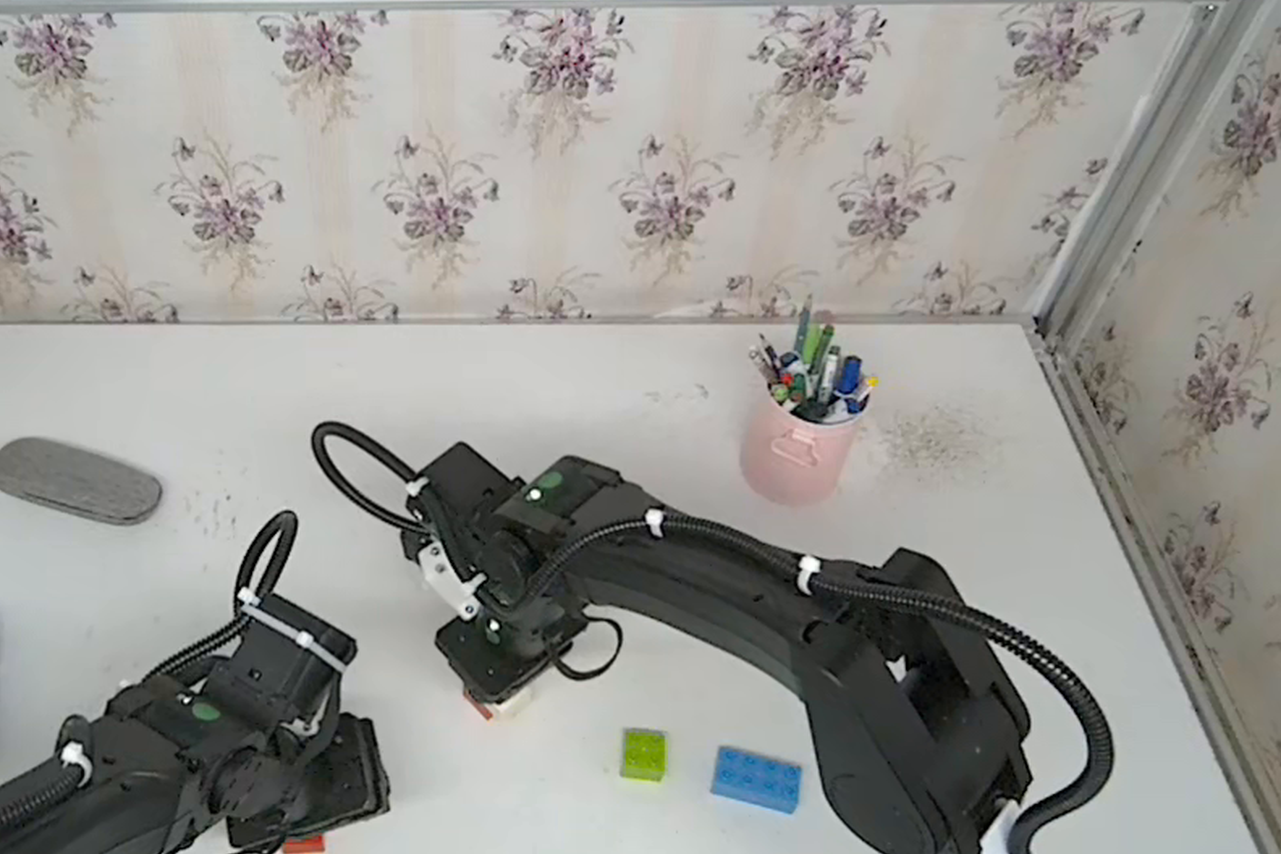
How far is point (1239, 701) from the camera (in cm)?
100.9
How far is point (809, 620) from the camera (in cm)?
56.2
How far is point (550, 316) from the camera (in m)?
1.250
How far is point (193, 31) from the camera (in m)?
1.022
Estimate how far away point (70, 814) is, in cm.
53.2
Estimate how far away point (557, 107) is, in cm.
108.7
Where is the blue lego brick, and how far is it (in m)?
(738, 773), 0.897 m
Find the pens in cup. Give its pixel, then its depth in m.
(814, 382), 1.058 m
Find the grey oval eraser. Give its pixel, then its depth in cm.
(68, 476), 104.6 cm
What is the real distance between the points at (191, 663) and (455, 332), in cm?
61.6
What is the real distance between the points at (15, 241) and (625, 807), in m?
0.792
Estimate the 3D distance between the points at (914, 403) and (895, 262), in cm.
16.0
